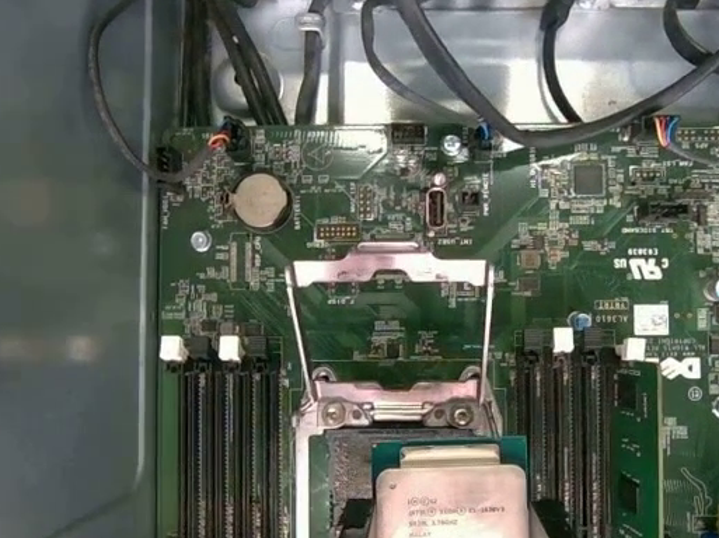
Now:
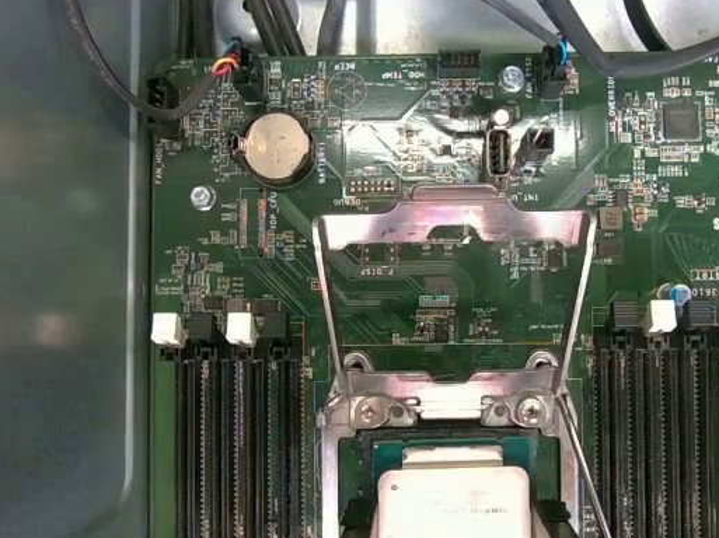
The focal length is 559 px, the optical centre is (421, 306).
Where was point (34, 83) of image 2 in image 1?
[73, 166]
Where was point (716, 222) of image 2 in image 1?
[616, 261]
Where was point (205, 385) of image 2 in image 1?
[202, 392]
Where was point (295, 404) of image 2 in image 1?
[274, 408]
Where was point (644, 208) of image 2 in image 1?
[557, 250]
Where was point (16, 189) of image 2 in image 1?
[61, 248]
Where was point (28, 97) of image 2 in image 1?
[69, 177]
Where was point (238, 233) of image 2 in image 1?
[229, 269]
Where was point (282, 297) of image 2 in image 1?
[264, 321]
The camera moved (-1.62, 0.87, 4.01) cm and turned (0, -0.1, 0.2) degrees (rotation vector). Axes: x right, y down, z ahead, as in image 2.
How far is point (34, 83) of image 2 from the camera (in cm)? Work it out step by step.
Same point in image 1: (73, 166)
Lens distortion: small
With the camera's turn undone = (73, 166) rotated by (0, 0.1, -0.2) degrees = (74, 167)
Shift in y = 167 - 83 = 84 px
Pixels from centre = 167 - 306 = -139 px
Depth = (focal length × move down - pixels from centre × move ahead) / shift = (559 × 0.87 - (-139) × 4.01) / 84 = (486.33 - (-557.39)) / 84 = 1043.72 / 84 = 12.4 cm
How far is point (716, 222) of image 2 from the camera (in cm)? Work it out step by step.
Same point in image 1: (616, 261)
Lens distortion: small
With the camera's turn undone = (616, 261) rotated by (0, 0.1, -0.2) degrees = (617, 260)
Shift in x = 617 - 716 = -99 px
Pixels from centre = 617 - 421 = 196 px
Depth = (focal length × move right - pixels from centre × move ahead) / shift = (559 × (-1.62) - 196 × 4.01) / (-99) = (-905.58 - 785.96) / (-99) = -1691.54 / (-99) = 17.1 cm
